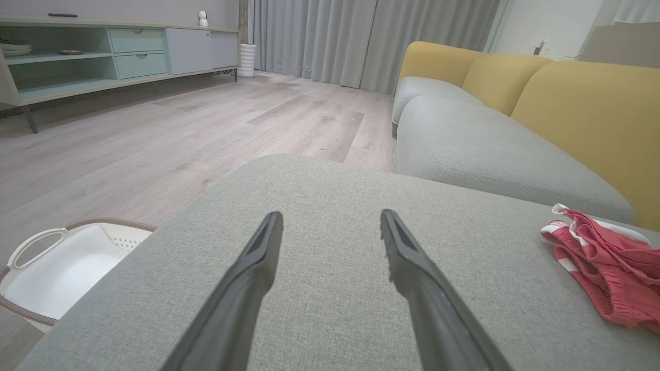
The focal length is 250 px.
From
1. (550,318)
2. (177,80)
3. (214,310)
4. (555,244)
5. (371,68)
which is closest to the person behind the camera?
(214,310)

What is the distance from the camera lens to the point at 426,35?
320.5 centimetres

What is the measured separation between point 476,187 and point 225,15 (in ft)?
11.247

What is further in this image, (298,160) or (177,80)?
(177,80)

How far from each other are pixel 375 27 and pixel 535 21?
1.857 m

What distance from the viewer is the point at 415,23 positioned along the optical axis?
3.159 metres

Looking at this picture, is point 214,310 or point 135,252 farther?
point 135,252

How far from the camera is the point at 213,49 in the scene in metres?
2.284

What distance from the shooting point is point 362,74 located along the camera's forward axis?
357.2 centimetres

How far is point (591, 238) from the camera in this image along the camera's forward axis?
0.256 meters

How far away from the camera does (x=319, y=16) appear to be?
331.2 centimetres

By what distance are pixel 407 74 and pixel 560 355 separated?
296.0 cm

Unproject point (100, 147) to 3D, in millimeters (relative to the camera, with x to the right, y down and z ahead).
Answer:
(-1082, -233, 1152)

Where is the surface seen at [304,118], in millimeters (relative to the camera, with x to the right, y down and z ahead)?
(-199, -620, 1996)

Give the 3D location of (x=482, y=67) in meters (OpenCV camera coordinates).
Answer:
(1.297, -1.099, 2.093)

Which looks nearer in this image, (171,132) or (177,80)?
(171,132)

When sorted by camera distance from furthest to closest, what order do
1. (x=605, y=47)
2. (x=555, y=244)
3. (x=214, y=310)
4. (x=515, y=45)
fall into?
(x=515, y=45) → (x=605, y=47) → (x=555, y=244) → (x=214, y=310)

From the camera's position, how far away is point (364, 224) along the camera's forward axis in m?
0.312

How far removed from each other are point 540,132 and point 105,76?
2.455 metres

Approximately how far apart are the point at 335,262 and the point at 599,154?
1076 millimetres

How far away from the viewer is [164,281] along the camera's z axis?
0.744ft

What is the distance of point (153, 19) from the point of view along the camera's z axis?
2.012 meters

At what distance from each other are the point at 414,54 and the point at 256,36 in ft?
7.692
